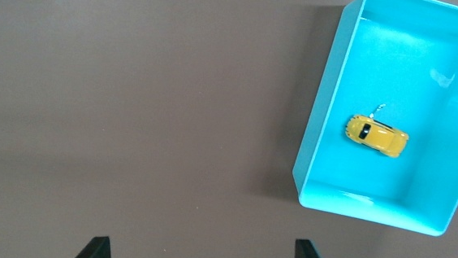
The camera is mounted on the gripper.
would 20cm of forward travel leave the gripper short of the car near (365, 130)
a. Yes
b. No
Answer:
a
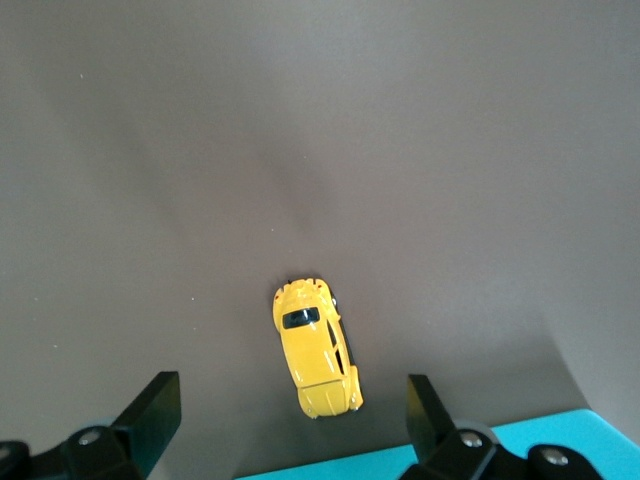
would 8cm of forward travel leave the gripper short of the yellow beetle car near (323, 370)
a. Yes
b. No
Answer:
a
